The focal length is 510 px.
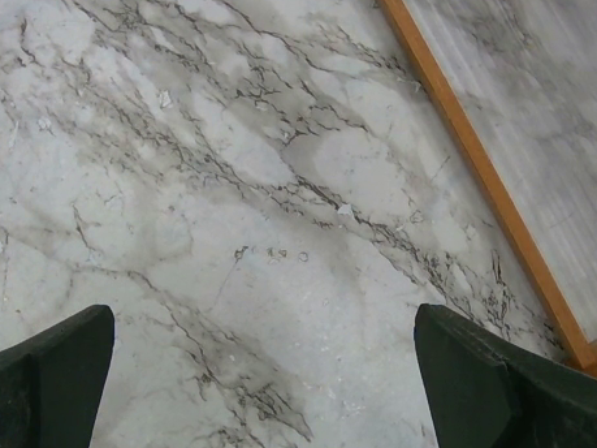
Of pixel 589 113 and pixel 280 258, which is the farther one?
pixel 589 113

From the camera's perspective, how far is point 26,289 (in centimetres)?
27.1

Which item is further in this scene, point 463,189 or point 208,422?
point 463,189

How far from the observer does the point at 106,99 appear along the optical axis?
294 mm

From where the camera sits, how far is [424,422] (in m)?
0.287

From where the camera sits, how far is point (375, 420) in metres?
0.284

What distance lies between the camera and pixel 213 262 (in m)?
0.287

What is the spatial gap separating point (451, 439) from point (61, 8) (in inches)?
12.07

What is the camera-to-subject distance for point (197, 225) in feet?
0.948

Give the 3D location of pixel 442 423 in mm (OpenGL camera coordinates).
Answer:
(36, -50, -125)

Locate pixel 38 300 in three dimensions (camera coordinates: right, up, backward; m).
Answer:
(-0.141, -0.041, -0.271)

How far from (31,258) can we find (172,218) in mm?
79

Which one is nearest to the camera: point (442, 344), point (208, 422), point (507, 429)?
point (507, 429)

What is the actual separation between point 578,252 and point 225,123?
0.751 feet

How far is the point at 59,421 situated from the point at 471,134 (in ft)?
0.823

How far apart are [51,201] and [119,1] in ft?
0.408

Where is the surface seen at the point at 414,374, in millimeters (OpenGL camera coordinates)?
(66, -86, -291)

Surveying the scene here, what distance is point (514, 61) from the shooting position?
33.3 centimetres

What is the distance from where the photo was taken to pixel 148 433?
26.7 cm

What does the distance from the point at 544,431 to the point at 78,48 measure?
11.99 inches

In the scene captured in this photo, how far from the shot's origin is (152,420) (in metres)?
0.268

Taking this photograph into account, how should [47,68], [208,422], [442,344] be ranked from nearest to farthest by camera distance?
[442,344], [208,422], [47,68]

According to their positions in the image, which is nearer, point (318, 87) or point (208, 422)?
point (208, 422)
